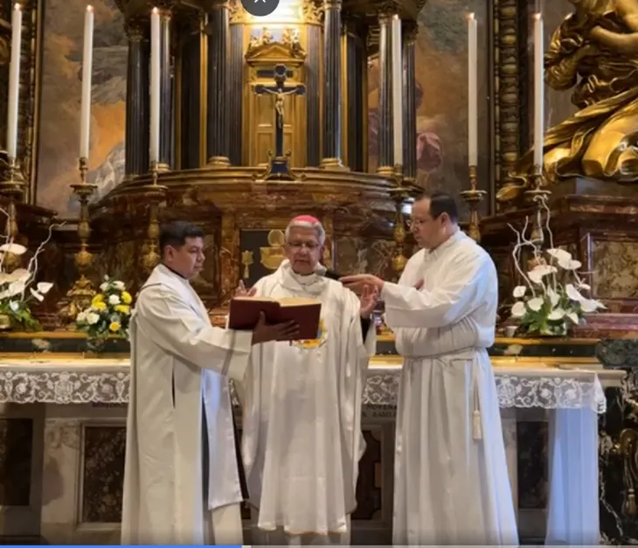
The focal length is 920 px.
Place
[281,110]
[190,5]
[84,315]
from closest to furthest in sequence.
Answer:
[84,315]
[281,110]
[190,5]

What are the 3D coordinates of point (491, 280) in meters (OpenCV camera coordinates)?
(0.84, 0.03, 4.45)

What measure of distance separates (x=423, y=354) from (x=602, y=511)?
5.47 ft

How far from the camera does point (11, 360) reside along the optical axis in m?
5.11

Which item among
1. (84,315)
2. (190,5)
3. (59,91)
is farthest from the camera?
(59,91)

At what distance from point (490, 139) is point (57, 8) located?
4.74 meters

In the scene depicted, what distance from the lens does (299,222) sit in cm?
441

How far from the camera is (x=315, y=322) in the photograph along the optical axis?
404 centimetres

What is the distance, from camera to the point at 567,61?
693 centimetres

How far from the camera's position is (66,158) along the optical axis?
31.1 feet

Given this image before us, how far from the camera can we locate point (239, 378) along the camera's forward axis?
4152 millimetres

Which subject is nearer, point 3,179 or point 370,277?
point 370,277

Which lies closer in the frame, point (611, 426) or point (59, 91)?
point (611, 426)

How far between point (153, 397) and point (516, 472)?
218 cm

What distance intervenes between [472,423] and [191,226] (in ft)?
5.30

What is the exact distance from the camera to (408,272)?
4.83 m

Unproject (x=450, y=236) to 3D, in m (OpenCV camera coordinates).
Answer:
(0.66, -0.19, 4.59)

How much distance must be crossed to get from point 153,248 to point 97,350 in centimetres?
71

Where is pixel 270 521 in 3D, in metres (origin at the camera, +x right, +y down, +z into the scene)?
(-0.23, 1.18, 4.38)

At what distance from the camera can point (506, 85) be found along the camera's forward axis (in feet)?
31.0

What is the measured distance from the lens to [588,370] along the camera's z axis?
5008mm

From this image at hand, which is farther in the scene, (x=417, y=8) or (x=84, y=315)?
(x=417, y=8)

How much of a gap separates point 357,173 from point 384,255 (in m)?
0.68
